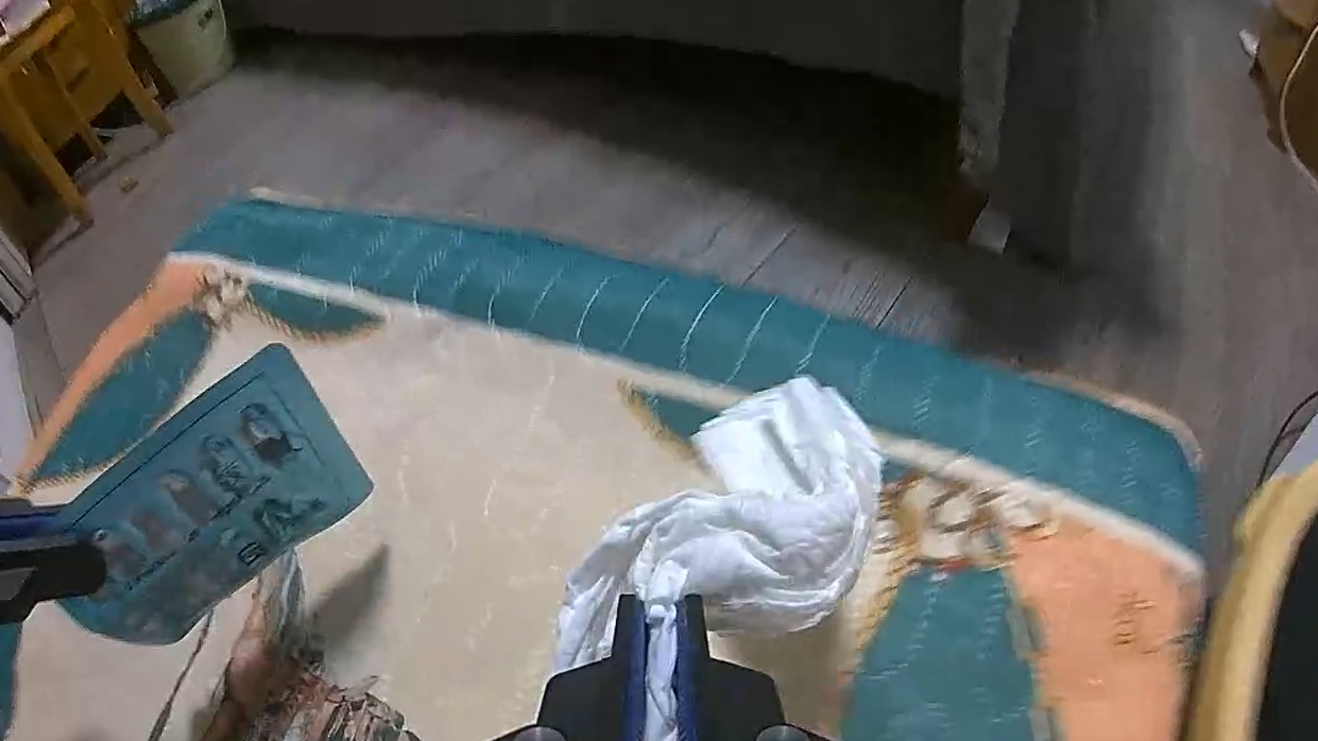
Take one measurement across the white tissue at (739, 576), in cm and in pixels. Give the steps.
Physical size ≈ 3.8 cm
Endpoints: (662, 500), (794, 631)
Size in pixels = √((794 - 662)² + (631 - 500)²) = 186 px
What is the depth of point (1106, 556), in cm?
15.9
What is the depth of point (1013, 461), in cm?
17.5
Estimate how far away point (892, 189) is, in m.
0.601
